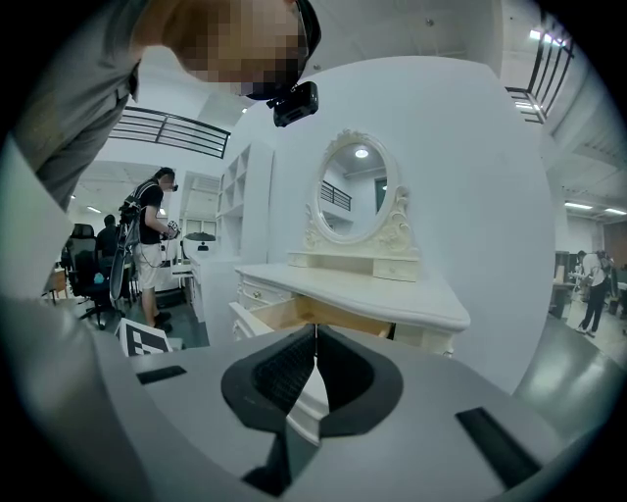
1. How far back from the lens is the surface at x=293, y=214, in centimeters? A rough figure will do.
113 cm
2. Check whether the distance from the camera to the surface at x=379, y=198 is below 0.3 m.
No
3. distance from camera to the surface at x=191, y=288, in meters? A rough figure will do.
1.46 m
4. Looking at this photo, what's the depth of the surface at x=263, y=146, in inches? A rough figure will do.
49 in
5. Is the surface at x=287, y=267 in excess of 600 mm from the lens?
Yes
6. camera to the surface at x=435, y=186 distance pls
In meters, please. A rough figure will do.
0.53 m
